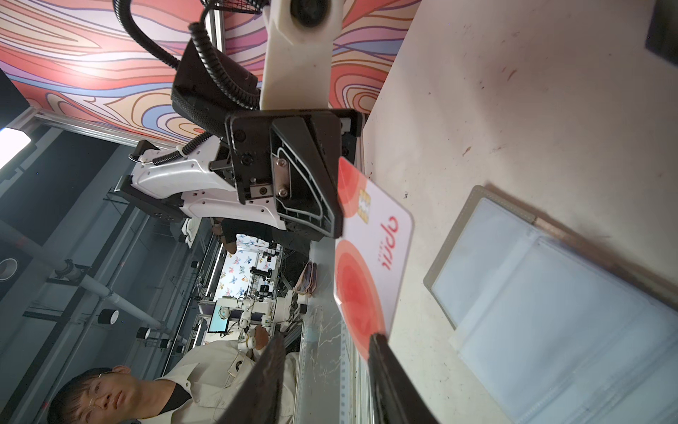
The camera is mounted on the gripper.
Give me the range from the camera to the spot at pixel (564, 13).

About 16.6 cm.

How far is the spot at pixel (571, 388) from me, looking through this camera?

Looks like 11.7 cm.

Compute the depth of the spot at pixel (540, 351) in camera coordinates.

About 13.2 cm from the camera.

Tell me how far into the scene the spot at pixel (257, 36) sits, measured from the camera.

I'd say 52.6 cm.

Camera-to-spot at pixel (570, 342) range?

I'd say 12.1 cm.

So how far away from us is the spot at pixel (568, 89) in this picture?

Close to 15.4 cm.

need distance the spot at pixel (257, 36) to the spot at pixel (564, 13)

Looks like 53.4 cm.

